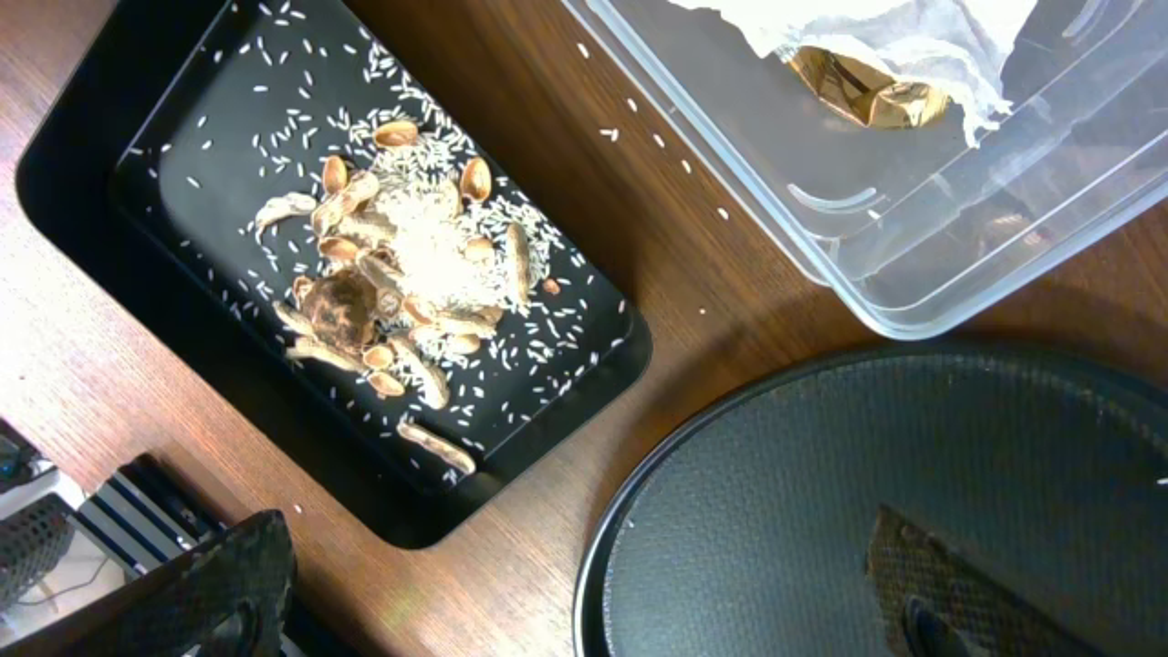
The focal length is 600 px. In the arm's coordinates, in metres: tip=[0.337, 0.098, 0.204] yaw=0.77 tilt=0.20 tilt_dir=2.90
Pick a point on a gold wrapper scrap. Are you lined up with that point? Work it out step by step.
Gold wrapper scrap: at (882, 103)
Where the gripper would land: (631, 278)
Offset right in the image ~ 0.098 m
Offset up in the image ~ 0.081 m
Image right, in the arm's axes = (cos(yaw), sin(yaw)) = (cos(0.77), sin(0.77)) = (0.718, 0.696)
Image up, in the arm's axes = (-sin(yaw), cos(yaw)) = (-0.696, 0.718)
Move = offset right * image right + offset up * image up = 0.098 * (0.718, 0.696) + 0.081 * (-0.696, 0.718) = (0.014, 0.126) m
Goal = tip + move = (0.337, 0.098) + (0.014, 0.126) = (0.351, 0.224) m
Length of the move = sqrt(0.014**2 + 0.126**2) = 0.127 m
Lined up (within 0.02 m)? 0.127 >= 0.02, so no
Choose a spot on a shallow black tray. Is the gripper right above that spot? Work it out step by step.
Shallow black tray: at (139, 227)
Where the gripper would land: (631, 278)
Offset right in the image ~ -0.268 m
Offset up in the image ~ 0.021 m
Image right, in the arm's axes = (cos(yaw), sin(yaw)) = (cos(0.77), sin(0.77)) = (0.718, 0.696)
Image up, in the arm's axes = (-sin(yaw), cos(yaw)) = (-0.696, 0.718)
Move = offset right * image right + offset up * image up = -0.268 * (0.718, 0.696) + 0.021 * (-0.696, 0.718) = (-0.207, -0.171) m
Goal = tip + move = (0.337, 0.098) + (-0.207, -0.171) = (0.130, -0.073) m
Length of the move = sqrt((-0.207)**2 + (-0.171)**2) = 0.268 m
Lined up (within 0.02 m)? 0.268 >= 0.02, so no
